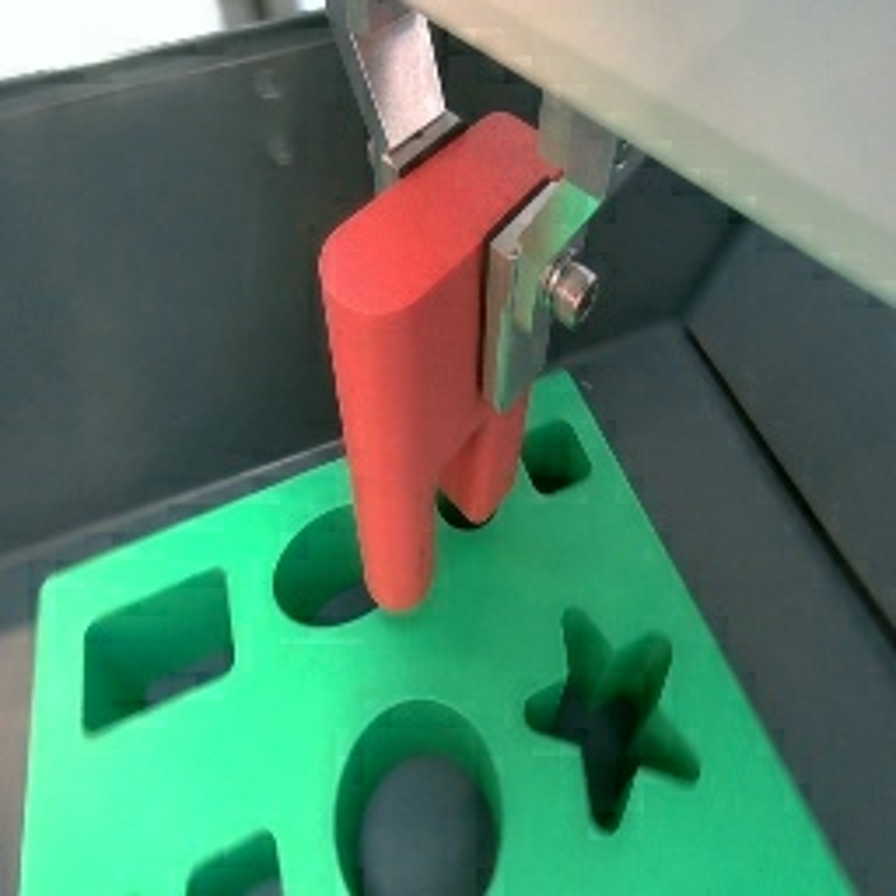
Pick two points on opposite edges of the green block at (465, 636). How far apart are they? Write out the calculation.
True size ≈ 24.3 cm
Edges: (40, 636), (708, 636)
Apparent size = 708 - 40 = 668 px
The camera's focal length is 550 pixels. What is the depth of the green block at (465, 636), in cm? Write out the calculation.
Distance from the camera = focal length * true size / apparent size = 550 * 24.3 / 668 = 20.0 cm
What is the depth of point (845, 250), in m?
0.065
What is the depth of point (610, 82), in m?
0.075
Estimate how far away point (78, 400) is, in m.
0.251
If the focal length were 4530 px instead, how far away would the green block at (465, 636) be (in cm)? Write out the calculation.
Distance from the camera = focal length * true size / apparent size = 4530 * 24.3 / 668 = 164.8 cm
